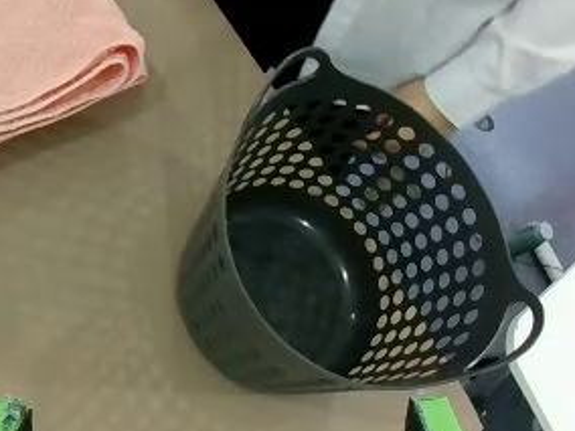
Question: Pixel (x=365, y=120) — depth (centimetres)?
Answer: 60.7 cm.

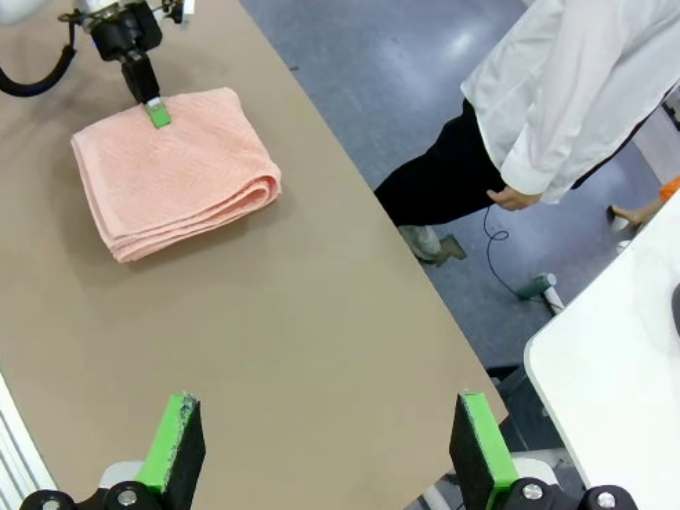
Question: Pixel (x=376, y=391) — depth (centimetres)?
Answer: 66.7 cm.

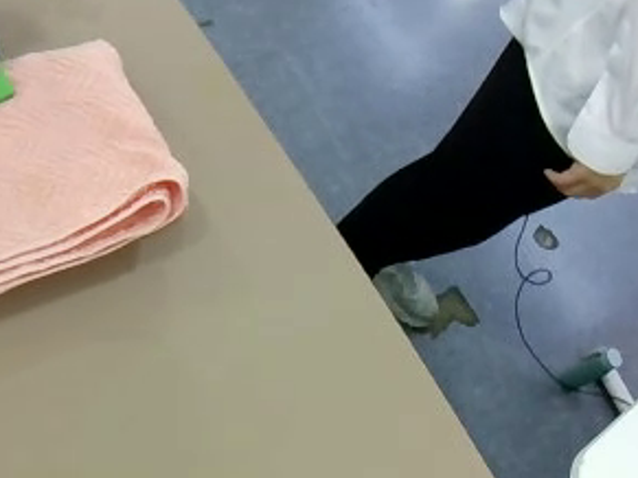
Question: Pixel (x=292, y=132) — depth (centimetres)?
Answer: 199.5 cm.

